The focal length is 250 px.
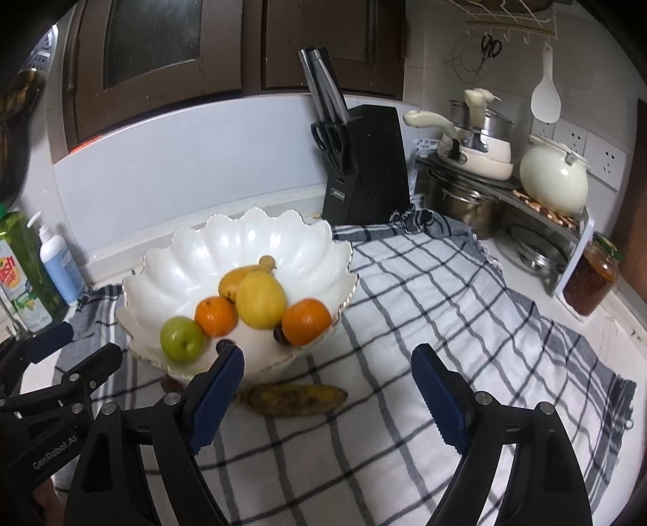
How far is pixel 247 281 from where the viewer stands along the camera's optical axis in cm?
25.1

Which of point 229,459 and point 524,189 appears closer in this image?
point 229,459

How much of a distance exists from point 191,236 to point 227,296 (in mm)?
136

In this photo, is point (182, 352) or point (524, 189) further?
point (524, 189)

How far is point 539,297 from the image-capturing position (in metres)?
0.327

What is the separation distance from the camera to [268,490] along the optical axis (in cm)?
14.5

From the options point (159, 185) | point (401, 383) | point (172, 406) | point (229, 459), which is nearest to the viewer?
point (172, 406)

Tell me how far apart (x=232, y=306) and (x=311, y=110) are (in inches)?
14.28

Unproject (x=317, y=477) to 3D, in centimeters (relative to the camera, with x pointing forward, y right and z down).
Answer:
(15.7, -0.8, 16.3)

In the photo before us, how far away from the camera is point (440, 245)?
0.424 m

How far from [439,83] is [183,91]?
56.5cm

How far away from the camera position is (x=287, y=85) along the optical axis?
381 millimetres

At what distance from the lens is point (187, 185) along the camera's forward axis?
360 millimetres

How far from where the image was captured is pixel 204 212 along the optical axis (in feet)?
1.323

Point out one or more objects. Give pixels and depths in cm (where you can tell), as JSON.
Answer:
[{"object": "green apple", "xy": [182, 338], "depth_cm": 20.5}, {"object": "lemon", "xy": [261, 300], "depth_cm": 24.1}, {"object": "mango", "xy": [233, 279]}, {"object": "browned banana", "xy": [291, 399], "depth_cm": 19.2}, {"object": "white scalloped bowl", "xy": [259, 242], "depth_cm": 36.2}]

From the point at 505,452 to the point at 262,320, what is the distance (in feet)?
0.943

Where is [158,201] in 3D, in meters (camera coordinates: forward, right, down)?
(0.347, -0.292, -0.134)

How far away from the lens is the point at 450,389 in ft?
0.243
